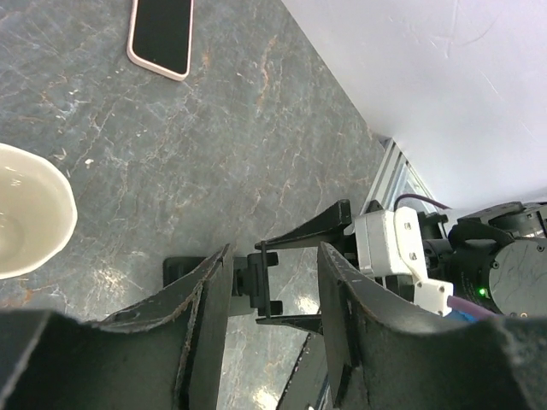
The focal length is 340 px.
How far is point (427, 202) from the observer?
0.826m

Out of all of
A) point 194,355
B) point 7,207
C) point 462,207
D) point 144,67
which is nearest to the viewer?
point 194,355

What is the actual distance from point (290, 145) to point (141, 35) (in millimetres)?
259

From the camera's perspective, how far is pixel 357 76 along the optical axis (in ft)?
2.342

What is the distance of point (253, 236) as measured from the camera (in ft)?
1.482

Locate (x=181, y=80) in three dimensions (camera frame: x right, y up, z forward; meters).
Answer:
(-0.127, 0.164, 0.437)

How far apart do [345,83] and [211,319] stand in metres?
0.721

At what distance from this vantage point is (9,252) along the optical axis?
273mm

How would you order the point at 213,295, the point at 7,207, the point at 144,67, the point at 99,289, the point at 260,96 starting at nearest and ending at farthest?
the point at 213,295
the point at 7,207
the point at 99,289
the point at 144,67
the point at 260,96

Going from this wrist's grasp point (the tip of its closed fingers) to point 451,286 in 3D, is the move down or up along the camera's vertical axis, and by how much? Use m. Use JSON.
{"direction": "down", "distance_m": 0.032}

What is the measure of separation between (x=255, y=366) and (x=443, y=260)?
0.843ft

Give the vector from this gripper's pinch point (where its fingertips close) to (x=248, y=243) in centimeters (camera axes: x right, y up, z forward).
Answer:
(-3.8, -3.0, 29.5)

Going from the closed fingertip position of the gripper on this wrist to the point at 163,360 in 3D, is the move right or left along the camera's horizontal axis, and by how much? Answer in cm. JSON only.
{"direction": "left", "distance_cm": 1.9}

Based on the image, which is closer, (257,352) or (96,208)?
(96,208)

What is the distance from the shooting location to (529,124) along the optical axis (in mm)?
647

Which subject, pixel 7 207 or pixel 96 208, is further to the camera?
pixel 96 208

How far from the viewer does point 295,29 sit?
64.1 cm

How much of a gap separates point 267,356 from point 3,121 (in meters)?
0.374

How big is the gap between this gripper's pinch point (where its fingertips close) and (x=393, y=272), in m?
0.088

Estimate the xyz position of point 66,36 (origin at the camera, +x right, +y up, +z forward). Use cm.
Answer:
(-22.7, 18.1, 35.3)

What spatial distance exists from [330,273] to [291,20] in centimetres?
65.3

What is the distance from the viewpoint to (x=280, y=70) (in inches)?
22.86

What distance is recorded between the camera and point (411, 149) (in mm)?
789

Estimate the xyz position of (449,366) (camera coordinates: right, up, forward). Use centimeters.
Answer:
(2.1, -2.0, 4.1)

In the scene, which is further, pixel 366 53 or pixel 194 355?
pixel 366 53

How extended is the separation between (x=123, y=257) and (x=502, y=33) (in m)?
0.680

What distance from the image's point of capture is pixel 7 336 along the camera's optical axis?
1.29 inches
